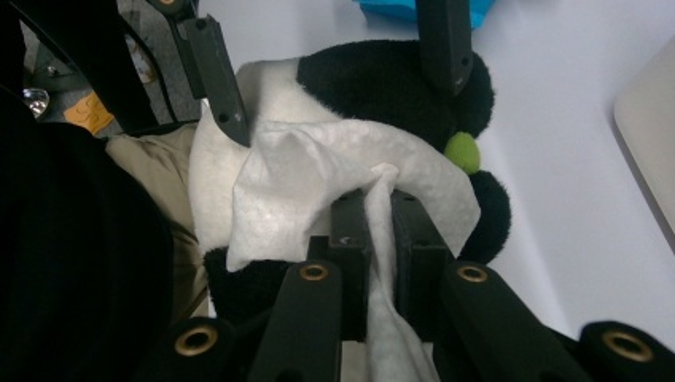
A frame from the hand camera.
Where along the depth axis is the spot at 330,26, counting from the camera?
32.1 centimetres.
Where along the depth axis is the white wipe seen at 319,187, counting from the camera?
9.4 centimetres.
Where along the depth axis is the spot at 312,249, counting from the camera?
8.3 centimetres.
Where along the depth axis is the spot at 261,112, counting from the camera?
12.8 centimetres.
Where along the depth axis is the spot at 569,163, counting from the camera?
25.6 centimetres.
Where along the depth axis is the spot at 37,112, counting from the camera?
110.5 centimetres.
